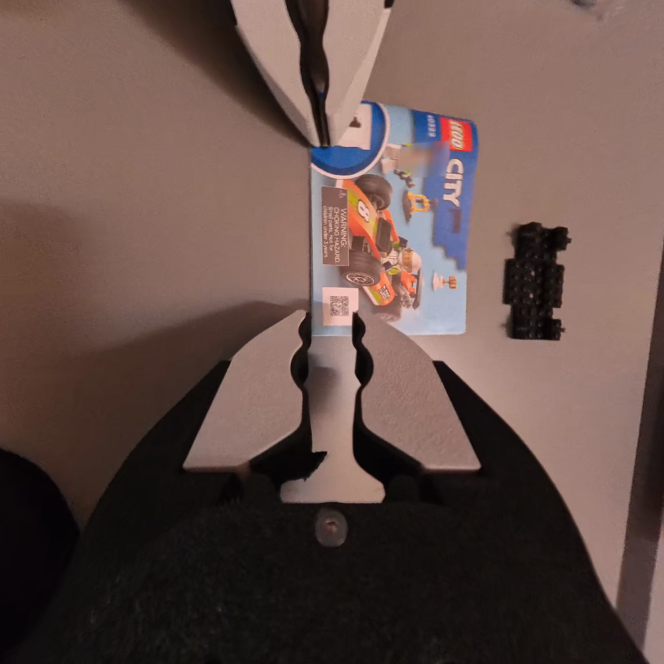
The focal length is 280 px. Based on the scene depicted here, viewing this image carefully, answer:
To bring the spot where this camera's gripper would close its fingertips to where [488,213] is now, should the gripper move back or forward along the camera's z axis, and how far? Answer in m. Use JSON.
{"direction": "forward", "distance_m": 0.047}

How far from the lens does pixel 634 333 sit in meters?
0.235

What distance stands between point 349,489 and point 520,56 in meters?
0.314

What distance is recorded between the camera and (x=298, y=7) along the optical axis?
6.06 inches

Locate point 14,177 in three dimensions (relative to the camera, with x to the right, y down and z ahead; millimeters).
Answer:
(-141, -69, 124)

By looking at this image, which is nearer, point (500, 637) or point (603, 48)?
point (500, 637)

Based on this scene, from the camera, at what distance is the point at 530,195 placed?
7.89 inches

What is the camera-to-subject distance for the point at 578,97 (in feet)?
0.683

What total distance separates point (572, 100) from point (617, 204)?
88 millimetres

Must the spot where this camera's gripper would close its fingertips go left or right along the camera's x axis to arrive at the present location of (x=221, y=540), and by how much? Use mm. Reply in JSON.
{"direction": "left", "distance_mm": 19}

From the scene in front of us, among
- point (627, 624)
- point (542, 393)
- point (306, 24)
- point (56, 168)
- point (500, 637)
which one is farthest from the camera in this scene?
point (627, 624)

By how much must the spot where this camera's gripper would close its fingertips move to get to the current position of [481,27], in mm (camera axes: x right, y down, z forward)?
(99, -193, 40)

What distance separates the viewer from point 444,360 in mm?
187

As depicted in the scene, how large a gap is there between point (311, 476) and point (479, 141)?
0.242 m

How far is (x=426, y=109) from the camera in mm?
176

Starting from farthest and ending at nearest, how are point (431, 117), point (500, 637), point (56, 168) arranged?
1. point (431, 117)
2. point (56, 168)
3. point (500, 637)

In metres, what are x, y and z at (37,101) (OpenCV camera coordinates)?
(-0.132, -0.104, 0.125)

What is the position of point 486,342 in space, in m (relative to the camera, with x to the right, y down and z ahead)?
(0.109, 0.007, 0.196)

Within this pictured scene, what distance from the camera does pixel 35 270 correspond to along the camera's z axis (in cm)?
12.7

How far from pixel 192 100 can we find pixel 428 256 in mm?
155

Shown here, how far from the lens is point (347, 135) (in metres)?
0.162

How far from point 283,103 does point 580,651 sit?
193 millimetres

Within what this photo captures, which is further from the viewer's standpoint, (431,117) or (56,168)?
(431,117)

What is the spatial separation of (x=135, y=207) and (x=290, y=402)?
13.1cm

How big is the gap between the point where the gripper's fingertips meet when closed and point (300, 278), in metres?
0.033

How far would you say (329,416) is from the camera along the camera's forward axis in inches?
6.62

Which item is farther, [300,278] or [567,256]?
[567,256]
